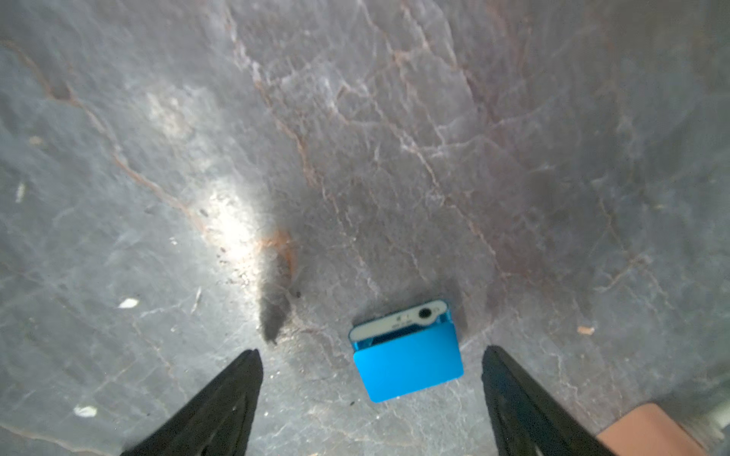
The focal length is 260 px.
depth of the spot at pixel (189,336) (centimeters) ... 9.6
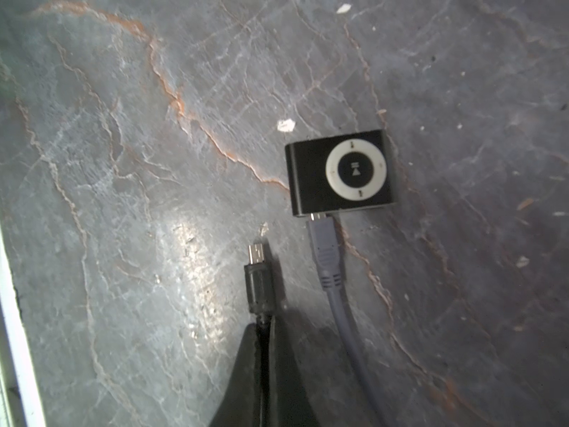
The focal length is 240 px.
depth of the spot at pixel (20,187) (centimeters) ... 10.9
